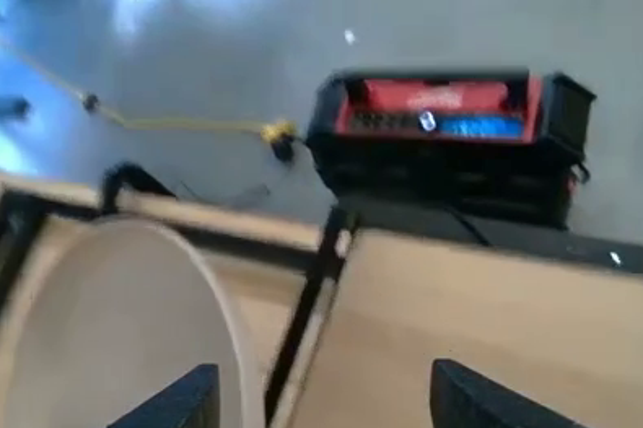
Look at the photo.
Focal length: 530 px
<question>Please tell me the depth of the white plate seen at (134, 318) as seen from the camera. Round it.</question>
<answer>Approximately 27 cm.</answer>
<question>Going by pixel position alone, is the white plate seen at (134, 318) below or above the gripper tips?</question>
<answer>Above.</answer>
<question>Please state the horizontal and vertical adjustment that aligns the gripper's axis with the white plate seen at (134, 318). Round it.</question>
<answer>Left by 8 cm / down by 5 cm.</answer>
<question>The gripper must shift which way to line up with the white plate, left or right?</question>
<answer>Left.</answer>
